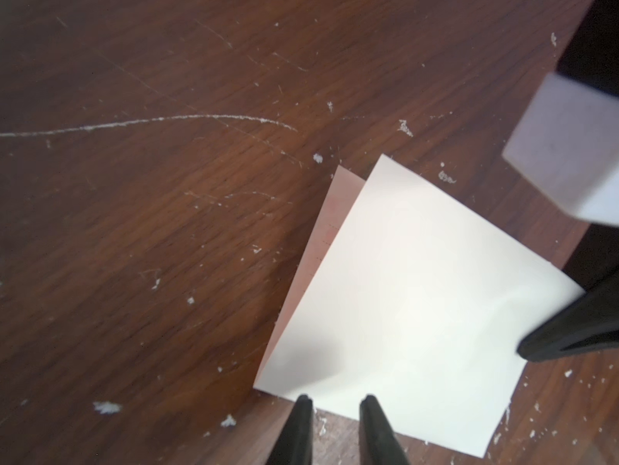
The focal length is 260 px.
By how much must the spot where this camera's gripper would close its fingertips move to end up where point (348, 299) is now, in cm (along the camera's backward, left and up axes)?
(-2.0, -0.9, 2.6)

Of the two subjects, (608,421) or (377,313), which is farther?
(608,421)

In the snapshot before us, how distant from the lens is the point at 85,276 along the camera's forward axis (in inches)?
4.23

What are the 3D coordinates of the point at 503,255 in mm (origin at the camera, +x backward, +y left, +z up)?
(-108, -87, -9)

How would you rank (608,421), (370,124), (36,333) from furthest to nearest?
(608,421) > (370,124) > (36,333)

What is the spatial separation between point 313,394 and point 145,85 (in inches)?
5.75

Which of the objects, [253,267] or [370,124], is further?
[370,124]

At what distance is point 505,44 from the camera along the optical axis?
18.1 centimetres

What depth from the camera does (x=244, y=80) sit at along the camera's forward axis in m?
0.13

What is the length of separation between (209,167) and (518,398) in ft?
0.71

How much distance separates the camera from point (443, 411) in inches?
4.97

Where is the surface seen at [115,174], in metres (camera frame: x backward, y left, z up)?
(-0.114, 0.078, 0.022)

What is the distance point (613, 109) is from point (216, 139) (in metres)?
0.13

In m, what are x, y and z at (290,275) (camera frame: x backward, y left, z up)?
(-0.125, 0.008, -0.020)

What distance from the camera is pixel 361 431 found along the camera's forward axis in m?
0.08

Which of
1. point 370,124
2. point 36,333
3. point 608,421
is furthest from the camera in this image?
point 608,421

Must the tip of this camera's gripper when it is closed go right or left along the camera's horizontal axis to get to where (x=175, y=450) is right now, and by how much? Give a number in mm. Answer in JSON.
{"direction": "left", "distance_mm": 62}

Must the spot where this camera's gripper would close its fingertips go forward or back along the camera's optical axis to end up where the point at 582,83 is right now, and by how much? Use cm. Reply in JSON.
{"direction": "back", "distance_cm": 4.2}

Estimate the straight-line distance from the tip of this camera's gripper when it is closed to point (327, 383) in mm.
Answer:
25

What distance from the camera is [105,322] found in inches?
4.21

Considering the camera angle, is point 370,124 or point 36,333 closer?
point 36,333

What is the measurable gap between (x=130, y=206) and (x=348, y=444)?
0.14m

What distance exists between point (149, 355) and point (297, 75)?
13.8 centimetres

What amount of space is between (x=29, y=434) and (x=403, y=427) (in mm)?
150

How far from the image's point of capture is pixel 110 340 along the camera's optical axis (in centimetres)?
10.6

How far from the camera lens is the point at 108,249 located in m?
0.11

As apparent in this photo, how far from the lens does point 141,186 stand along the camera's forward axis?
0.12 meters
